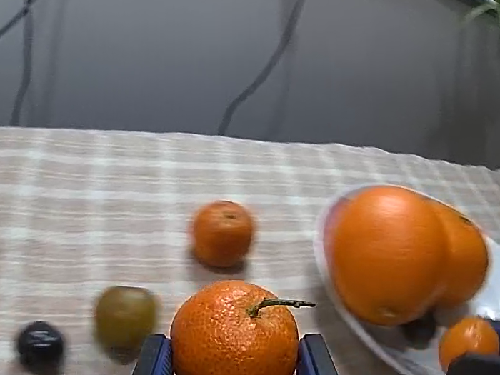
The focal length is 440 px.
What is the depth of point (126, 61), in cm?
44.9
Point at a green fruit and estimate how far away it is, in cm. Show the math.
Location: (126, 312)
Edge pixels: (94, 316), (156, 322)
Size in the image = √((156 − 94)² + (322 − 316)²) = 62 px
Real size ≈ 2.9 cm
Distance from the camera = focal length × real size ÷ size in the image = 440 × 2.9 ÷ 62 = 20.6 cm
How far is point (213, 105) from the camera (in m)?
0.516
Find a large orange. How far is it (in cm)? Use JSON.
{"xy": [384, 238], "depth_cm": 19.5}
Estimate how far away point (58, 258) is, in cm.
23.4
